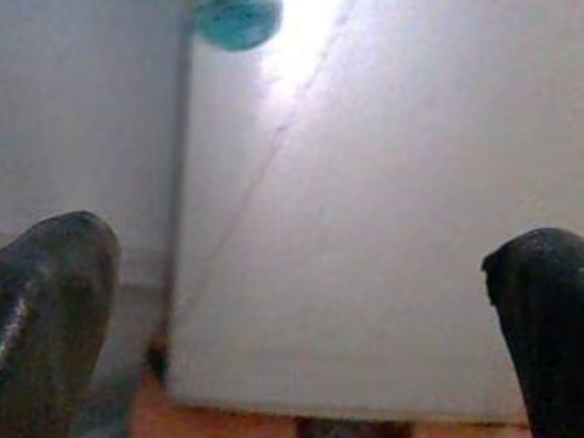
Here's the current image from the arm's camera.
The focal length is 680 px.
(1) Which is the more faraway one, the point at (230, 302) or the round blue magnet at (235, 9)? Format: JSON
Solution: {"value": "point at (230, 302)"}
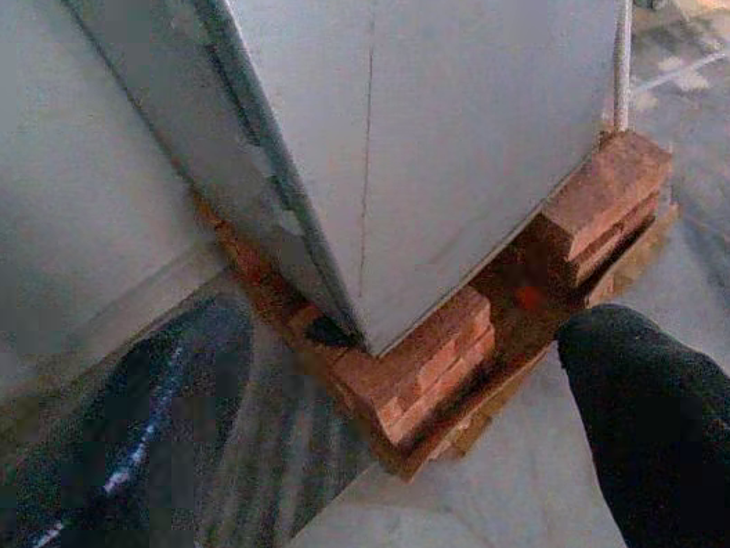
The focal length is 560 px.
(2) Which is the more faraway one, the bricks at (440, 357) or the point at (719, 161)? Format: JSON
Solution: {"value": "point at (719, 161)"}
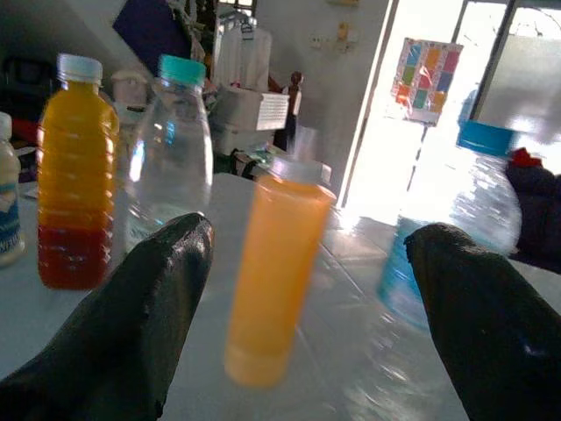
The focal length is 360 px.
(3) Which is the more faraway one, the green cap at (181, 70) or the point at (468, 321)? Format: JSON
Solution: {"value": "green cap at (181, 70)"}
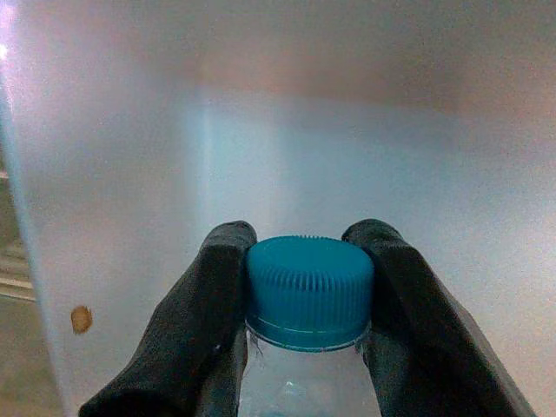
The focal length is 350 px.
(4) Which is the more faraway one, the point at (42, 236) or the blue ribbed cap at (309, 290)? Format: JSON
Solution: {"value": "point at (42, 236)"}
